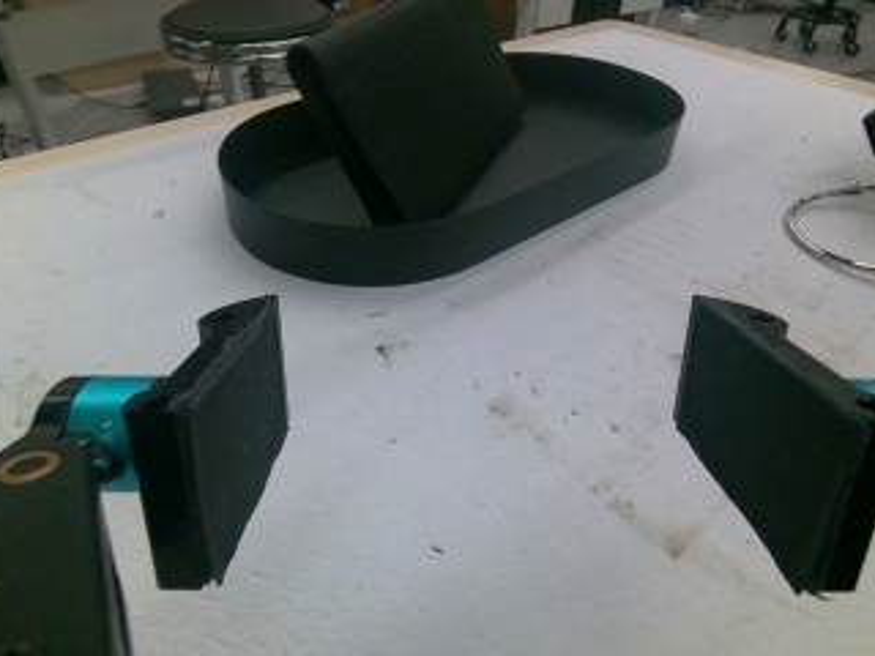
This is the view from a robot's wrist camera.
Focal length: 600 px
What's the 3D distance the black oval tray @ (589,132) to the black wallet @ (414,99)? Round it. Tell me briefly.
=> Estimated: 16 centimeters.
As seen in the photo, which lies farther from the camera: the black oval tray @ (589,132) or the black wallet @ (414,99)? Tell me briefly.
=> the black oval tray
